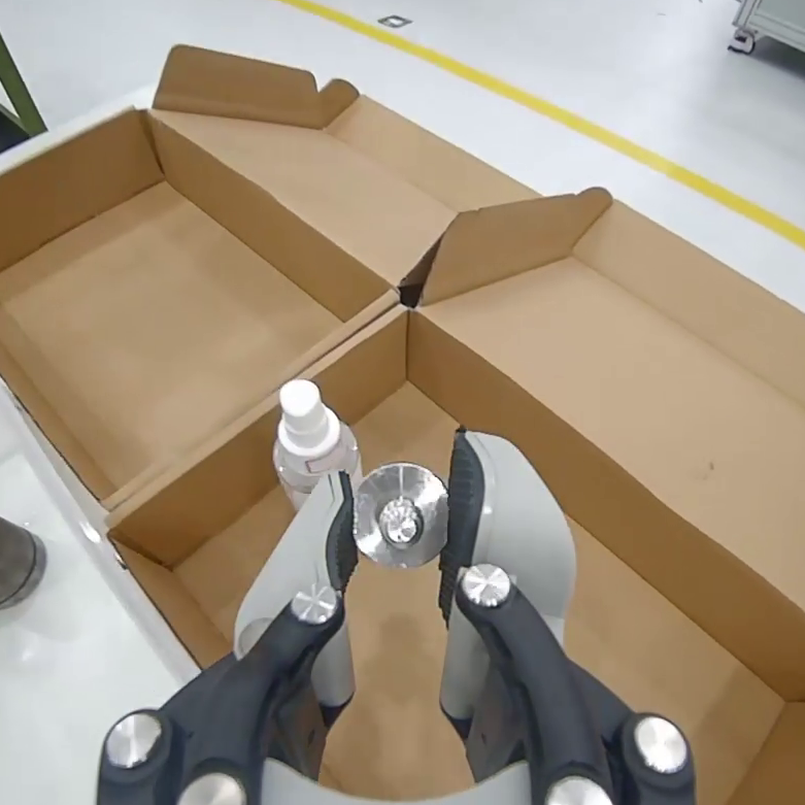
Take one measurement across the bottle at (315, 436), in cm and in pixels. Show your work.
Physical size ≈ 3.4 cm
Endpoints: (273, 454), (346, 424)
Size in the image = √((346 − 273)² + (454 − 424)²) = 79 px
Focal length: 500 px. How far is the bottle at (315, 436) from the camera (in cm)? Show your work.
Distance = focal length × physical size / size in the image = 500 × 3.4 / 79 = 21.5 cm
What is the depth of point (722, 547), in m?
0.24
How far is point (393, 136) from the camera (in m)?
0.53
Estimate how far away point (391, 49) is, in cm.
194.0
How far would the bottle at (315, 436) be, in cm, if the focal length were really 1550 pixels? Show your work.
Distance = focal length × physical size / size in the image = 1550 × 3.4 / 79 = 66.7 cm
